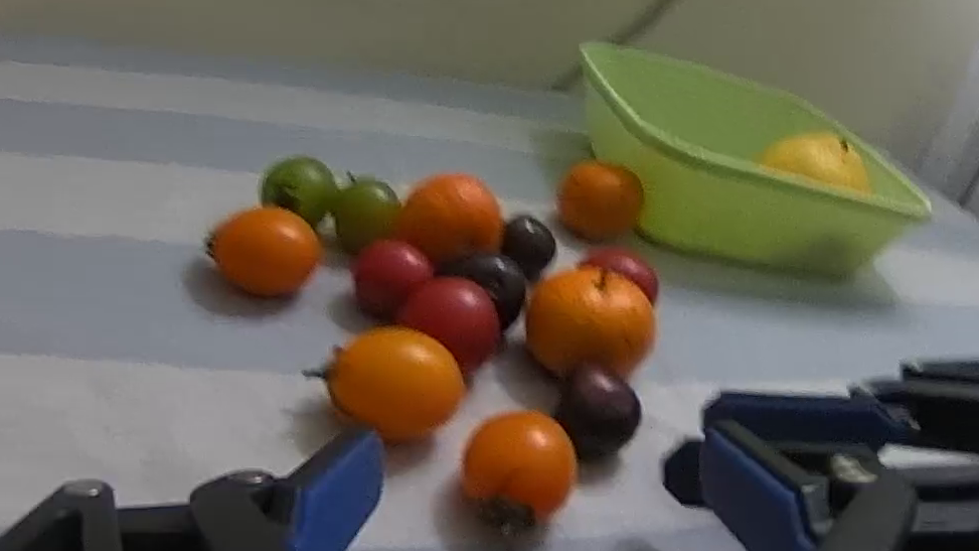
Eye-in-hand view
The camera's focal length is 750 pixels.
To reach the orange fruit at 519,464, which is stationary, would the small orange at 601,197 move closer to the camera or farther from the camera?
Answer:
Closer
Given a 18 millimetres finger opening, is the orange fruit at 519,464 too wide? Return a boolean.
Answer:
True
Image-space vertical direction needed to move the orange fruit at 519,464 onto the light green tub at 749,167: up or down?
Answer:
Up
